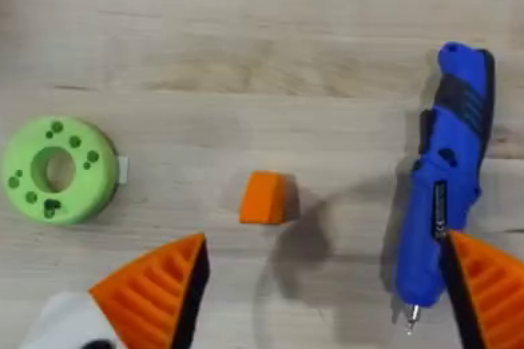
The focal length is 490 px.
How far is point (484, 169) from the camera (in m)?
0.41
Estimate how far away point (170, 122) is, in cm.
41.4
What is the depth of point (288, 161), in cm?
41.0
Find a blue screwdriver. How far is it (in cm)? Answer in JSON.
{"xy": [452, 177], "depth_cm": 36.5}
